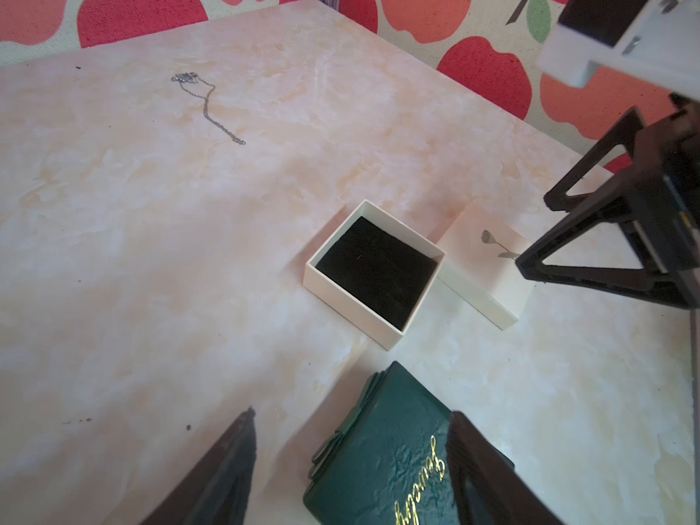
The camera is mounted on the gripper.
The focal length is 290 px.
distance from camera to the green jewelry box located at (384,463):
15.6 cm
distance from camera to point (467,369):
23.0 cm
distance from camera to the cream lift-off lid jewelry box located at (348,300):
21.5 cm
distance from camera to point (620,326):
28.1 cm
